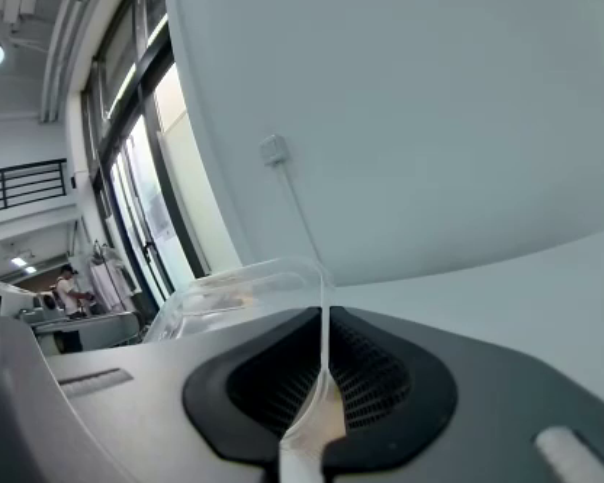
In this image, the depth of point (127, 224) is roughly 97 inches.
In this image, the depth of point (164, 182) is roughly 65 inches.
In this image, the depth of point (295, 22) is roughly 20 inches.
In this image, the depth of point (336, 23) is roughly 18 inches.
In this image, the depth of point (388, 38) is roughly 16 inches.
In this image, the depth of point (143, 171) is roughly 75 inches.
